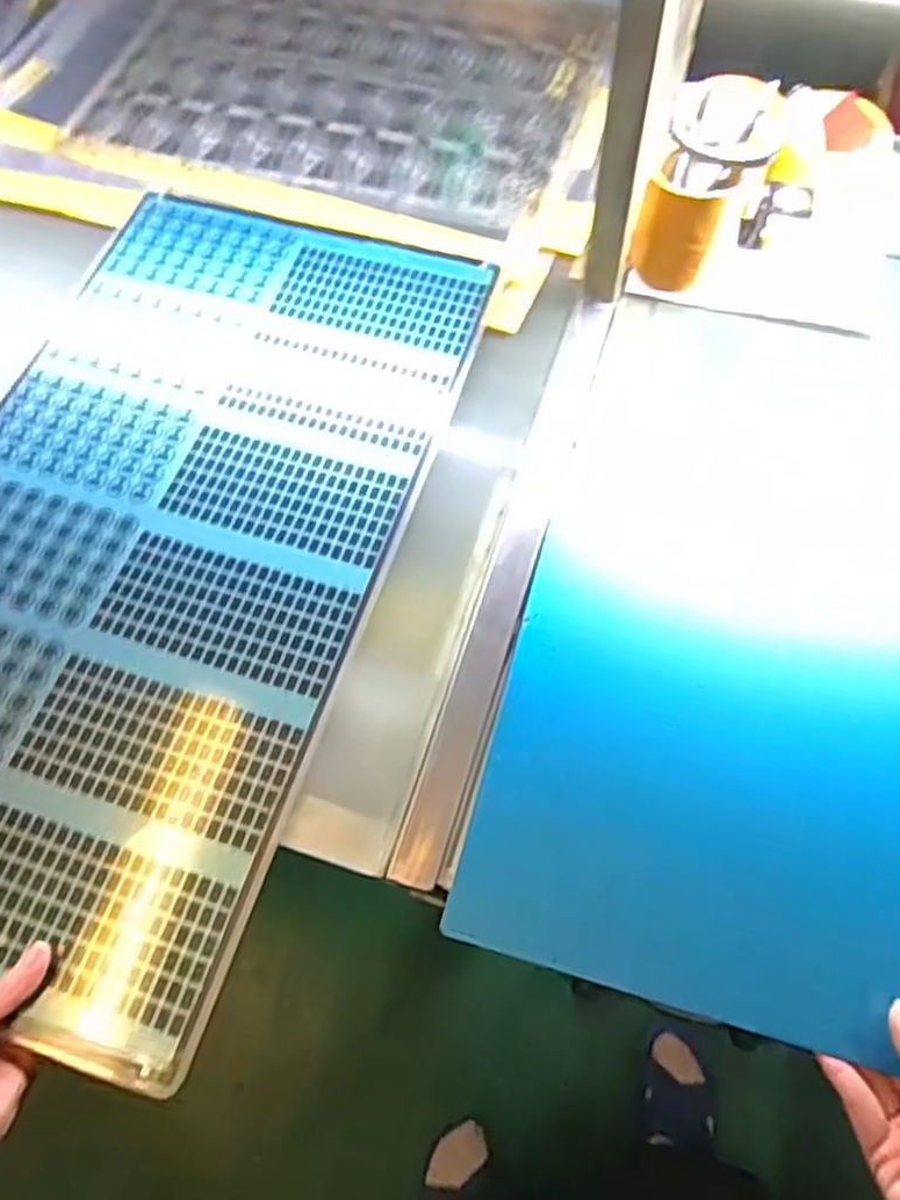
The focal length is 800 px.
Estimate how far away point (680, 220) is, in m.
0.636
